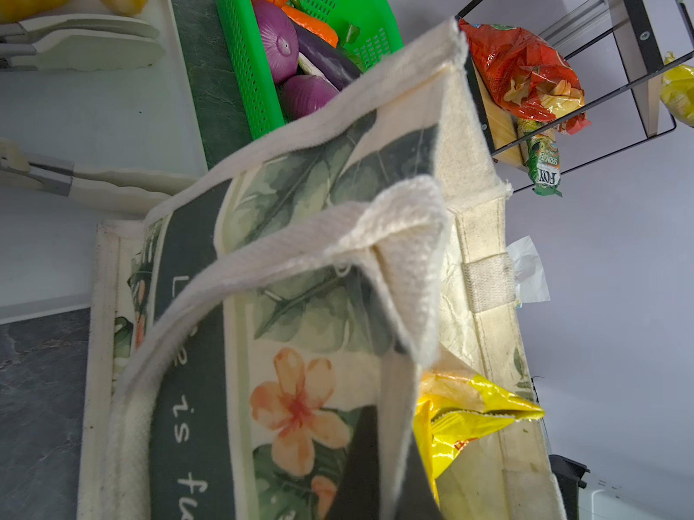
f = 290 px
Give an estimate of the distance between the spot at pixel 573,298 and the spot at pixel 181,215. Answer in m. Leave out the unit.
0.782
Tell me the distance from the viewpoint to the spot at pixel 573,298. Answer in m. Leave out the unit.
0.635
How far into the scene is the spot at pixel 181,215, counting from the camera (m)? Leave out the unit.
0.171
